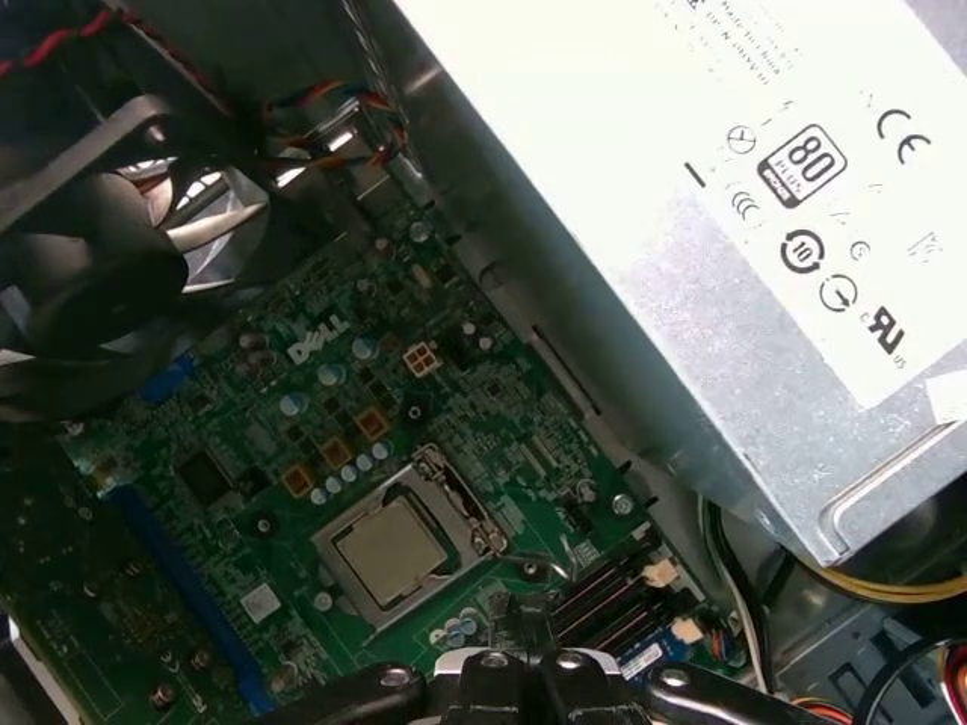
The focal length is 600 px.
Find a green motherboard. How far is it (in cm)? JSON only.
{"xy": [360, 464], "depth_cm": 22.8}
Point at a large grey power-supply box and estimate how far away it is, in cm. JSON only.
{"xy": [747, 162], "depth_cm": 9.2}
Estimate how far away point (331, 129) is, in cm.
19.7
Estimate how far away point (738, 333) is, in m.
0.09
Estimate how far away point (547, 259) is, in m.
0.13
